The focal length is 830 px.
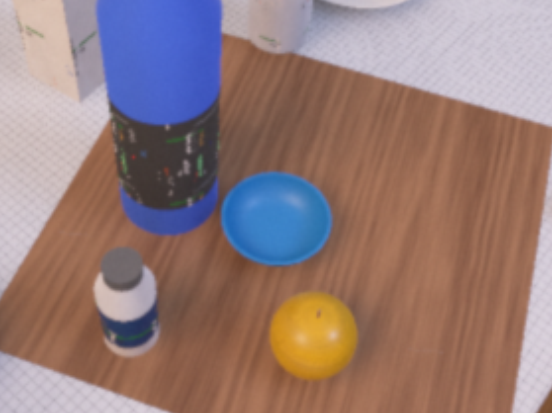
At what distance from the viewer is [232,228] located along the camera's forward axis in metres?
0.734

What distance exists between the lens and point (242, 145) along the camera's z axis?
80.2cm

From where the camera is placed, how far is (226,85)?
33.19 inches

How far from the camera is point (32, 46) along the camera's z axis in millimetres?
791

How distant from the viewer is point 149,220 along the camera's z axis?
28.45 inches

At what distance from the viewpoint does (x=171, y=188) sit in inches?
26.77

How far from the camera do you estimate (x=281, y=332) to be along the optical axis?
2.096 feet

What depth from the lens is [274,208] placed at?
0.758 metres
